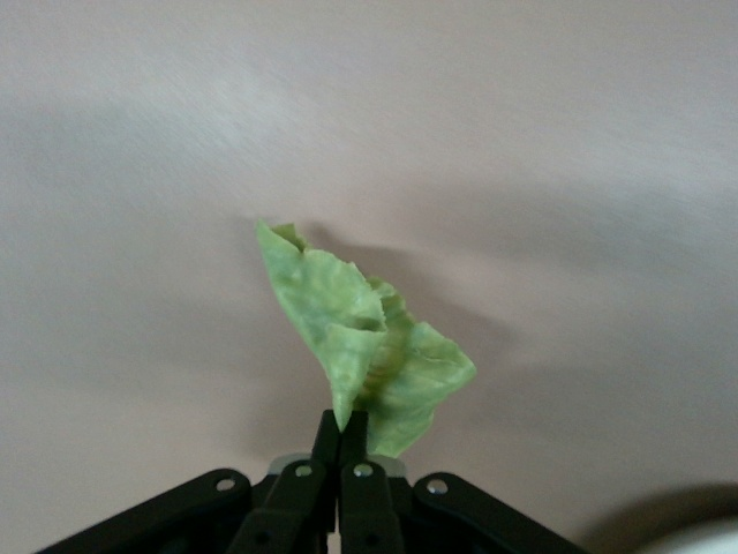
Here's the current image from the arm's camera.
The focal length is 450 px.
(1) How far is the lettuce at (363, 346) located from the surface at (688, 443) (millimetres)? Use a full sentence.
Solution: A straight line from the lettuce at (363, 346) to the surface at (688, 443) would be 183 millimeters long.
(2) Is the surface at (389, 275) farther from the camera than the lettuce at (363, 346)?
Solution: Yes
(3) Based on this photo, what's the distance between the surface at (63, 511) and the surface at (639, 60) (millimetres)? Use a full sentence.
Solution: The real-world distance between the surface at (63, 511) and the surface at (639, 60) is approximately 383 millimeters.
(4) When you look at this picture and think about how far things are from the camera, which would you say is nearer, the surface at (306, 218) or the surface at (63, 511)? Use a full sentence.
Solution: Between the surface at (306, 218) and the surface at (63, 511), the one that comes first in depth is the surface at (306, 218).
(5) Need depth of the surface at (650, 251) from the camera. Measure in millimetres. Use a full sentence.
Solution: Seen from the camera, the surface at (650, 251) lies at a depth of 199 millimeters.
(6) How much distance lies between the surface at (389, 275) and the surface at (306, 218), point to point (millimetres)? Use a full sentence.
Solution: From the surface at (389, 275) to the surface at (306, 218) it is 47 millimeters.
